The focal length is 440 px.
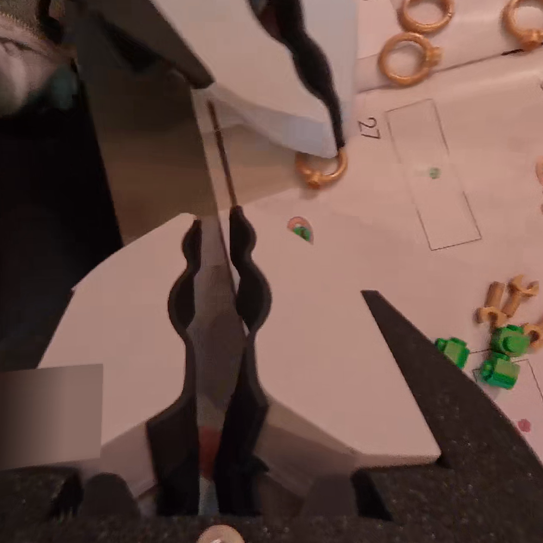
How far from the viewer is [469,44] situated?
0.555ft

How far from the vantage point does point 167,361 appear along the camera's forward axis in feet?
0.253

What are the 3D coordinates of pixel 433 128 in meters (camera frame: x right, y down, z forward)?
(0.057, -0.053, 0.165)

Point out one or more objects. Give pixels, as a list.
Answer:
- gold ring [322, 168]

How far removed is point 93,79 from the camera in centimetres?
17.5

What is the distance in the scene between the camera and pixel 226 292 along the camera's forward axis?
0.157 meters

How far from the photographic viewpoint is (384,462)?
0.067 m

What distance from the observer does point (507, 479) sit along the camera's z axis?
2.61 inches

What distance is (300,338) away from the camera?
0.085 meters

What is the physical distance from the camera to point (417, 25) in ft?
0.549
